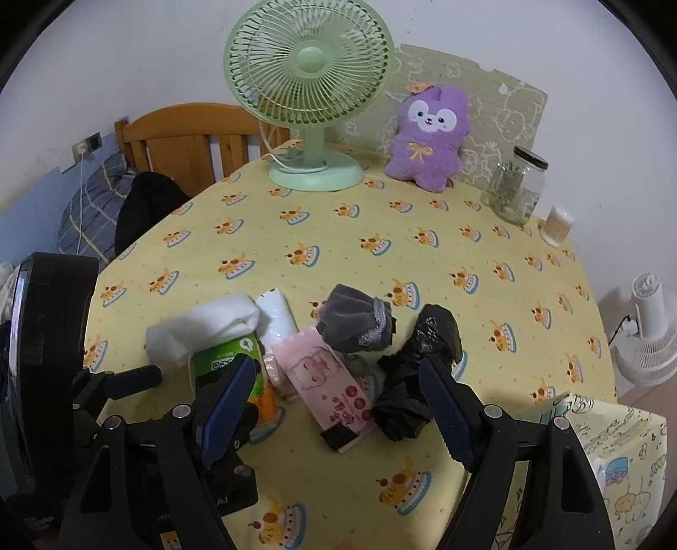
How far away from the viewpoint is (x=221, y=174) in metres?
0.72

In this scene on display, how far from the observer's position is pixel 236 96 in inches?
9.95

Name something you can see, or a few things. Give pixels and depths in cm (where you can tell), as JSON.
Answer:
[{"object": "patterned box", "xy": [614, 457]}, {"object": "wooden headboard", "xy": [182, 136], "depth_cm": 64.4}, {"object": "green fan", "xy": [313, 169], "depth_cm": 39.3}, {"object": "glass jar", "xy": [518, 186]}, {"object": "black bag", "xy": [419, 364]}, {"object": "purple plush", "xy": [427, 136], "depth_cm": 37.3}]

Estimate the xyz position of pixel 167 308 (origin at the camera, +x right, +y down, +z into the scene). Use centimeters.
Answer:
(-17.0, 1.9, 22.2)

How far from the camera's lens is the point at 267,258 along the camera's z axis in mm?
278

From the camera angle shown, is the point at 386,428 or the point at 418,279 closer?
the point at 386,428

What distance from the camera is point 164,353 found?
0.14 m

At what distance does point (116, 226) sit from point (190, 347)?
0.73 metres

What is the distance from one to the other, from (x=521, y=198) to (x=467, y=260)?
211 millimetres

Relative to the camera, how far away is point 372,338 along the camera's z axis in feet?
0.61

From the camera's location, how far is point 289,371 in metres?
0.18

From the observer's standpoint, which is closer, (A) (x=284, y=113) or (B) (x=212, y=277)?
(B) (x=212, y=277)

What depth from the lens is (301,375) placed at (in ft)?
0.58

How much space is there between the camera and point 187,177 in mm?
770

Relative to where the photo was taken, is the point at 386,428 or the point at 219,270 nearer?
the point at 386,428

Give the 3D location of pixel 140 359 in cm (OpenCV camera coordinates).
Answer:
(-17.7, 6.3, 18.1)

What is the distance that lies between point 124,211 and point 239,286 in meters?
0.67

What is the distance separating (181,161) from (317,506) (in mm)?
1003
